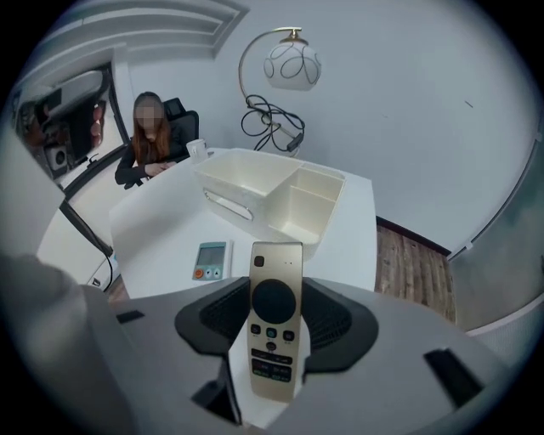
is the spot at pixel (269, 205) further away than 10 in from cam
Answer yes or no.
No.
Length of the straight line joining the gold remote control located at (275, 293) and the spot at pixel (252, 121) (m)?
1.531
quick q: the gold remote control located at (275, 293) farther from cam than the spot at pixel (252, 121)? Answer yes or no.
No.
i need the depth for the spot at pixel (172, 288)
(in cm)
15.2
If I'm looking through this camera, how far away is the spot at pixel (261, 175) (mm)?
273
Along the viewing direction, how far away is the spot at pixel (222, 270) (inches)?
6.6
